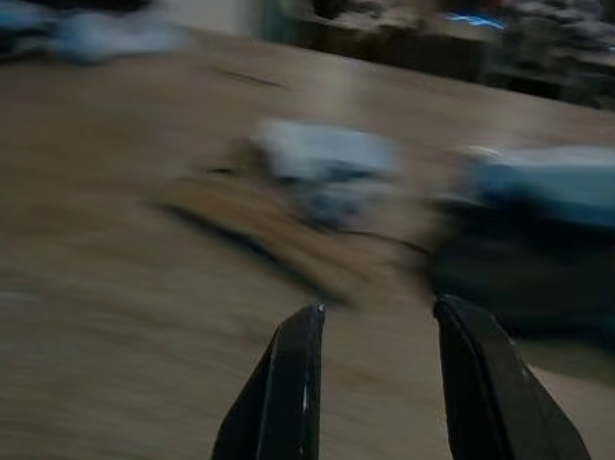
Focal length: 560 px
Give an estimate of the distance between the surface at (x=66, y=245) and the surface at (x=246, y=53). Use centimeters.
56.8

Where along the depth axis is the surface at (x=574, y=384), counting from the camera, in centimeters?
22.6

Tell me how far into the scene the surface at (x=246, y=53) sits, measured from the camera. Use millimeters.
797

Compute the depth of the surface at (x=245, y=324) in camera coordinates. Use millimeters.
245

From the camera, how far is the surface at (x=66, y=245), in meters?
0.291

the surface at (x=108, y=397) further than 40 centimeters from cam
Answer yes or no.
no

